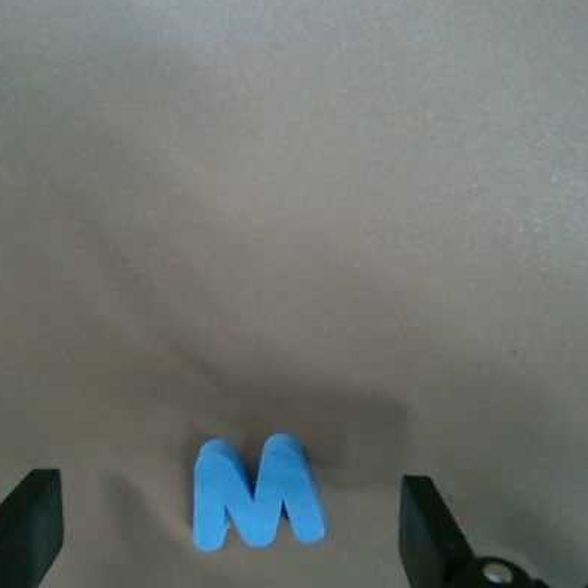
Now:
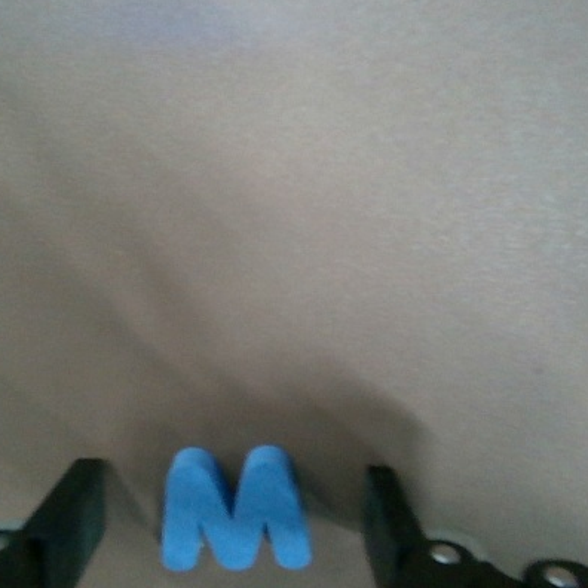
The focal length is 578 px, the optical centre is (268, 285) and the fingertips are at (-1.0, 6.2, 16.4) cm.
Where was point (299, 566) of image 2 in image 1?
[314, 540]
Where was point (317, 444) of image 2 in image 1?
[323, 429]
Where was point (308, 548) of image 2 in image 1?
[322, 523]
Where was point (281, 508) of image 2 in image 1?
[296, 488]
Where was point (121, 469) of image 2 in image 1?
[152, 462]
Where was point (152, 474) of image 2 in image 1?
[180, 465]
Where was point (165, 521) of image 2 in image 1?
[195, 507]
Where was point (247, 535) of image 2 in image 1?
[267, 514]
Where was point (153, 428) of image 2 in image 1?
[178, 420]
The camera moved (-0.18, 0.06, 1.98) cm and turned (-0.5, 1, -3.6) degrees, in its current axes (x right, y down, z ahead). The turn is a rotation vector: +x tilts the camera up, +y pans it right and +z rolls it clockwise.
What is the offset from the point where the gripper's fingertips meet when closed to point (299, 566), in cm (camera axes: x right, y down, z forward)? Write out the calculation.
In image 1: (314, 540)
Lens distortion: small
Without the rotation = (314, 540) rotated by (0.5, -1, 3.6) degrees = (288, 536)
Disparity in y = 536 − 566 = -30 px
Pixels from centre = 536 − 285 = 251 px
Depth = (focal length × move down − pixels from centre × move ahead) ÷ disparity = (578 × 0.06 − 251 × 1.98) ÷ (-30) = (34.68 − 496.98) ÷ (-30) = -462.3 ÷ (-30) = 15.4 cm
Right of the camera = (x − centre x) × depth ÷ focal length = (299 − 268) × 15.4 ÷ 578 = 0.8 cm
Down from the camera = (y − centre y) × depth ÷ focal length = (566 − 285) × 15.4 ÷ 578 = 7.5 cm
From the fingertips = (right, down, depth) − fingertips = (0.8, 7.5, 15.4) − (-1.0, 6.2, 16.4) = (1.8, 1.3, -1.0) cm
Between the fingers? maybe
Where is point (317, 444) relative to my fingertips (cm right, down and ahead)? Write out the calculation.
In image 1: (323, 429)
Lens distortion: small
Without the rotation = (323, 429) rotated by (0.5, -1, 3.6) degrees = (304, 426)
Disparity in y = 426 − 444 = -18 px
Pixels from centre = 426 − 285 = 141 px
Depth = (focal length × move down − pixels from centre × move ahead) ÷ disparity = (578 × 0.06 − 141 × 1.98) ÷ (-18) = (34.68 − 279.18) ÷ (-18) = -244.5 ÷ (-18) = 13.6 cm
Right of the camera = (x − centre x) × depth ÷ focal length = (317 − 268) × 13.6 ÷ 578 = 1.2 cm
Down from the camera = (y − centre y) × depth ÷ focal length = (444 − 285) × 13.6 ÷ 578 = 3.7 cm
From the fingertips = (right, down, depth) − fingertips = (1.2, 3.7, 13.6) − (-1.0, 6.2, 16.4) = (2.2, -2.5, -2.8) cm
Between the fingers? no
